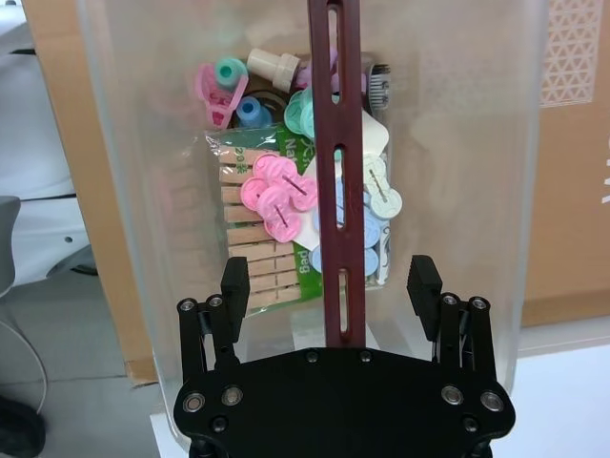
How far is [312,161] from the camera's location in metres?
0.275

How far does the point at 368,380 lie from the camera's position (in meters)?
0.114

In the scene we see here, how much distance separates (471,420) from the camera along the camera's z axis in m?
0.104

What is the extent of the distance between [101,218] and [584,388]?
0.493 m

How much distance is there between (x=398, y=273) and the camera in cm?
35.9

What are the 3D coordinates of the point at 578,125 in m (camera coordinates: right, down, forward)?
(0.248, -0.093, 0.333)

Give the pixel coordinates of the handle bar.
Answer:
[333, 173]

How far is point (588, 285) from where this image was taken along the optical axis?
1.251ft

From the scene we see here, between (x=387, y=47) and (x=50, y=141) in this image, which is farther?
(x=50, y=141)

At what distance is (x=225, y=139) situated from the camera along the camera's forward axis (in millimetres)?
272

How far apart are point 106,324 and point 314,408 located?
0.917 meters

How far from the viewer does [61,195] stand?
447 millimetres

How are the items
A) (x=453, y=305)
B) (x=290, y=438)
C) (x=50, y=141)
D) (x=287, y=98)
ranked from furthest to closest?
1. (x=50, y=141)
2. (x=287, y=98)
3. (x=453, y=305)
4. (x=290, y=438)

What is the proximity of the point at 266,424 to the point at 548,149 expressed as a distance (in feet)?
1.160

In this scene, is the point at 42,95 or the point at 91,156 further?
the point at 42,95

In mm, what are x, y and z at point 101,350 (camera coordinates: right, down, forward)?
(-485, 291, 893)

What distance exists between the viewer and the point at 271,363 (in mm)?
121

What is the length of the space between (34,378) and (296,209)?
0.974 metres
